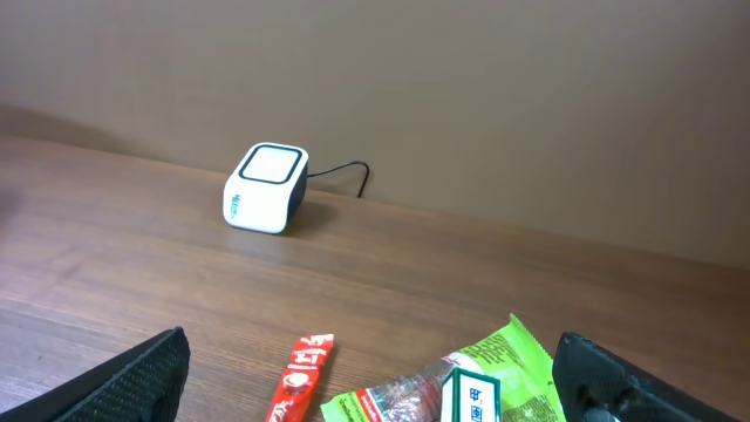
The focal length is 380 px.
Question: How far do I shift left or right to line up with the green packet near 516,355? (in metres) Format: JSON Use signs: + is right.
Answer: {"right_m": 0.111}

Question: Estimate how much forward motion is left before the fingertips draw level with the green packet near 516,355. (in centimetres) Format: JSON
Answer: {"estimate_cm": 14.8}

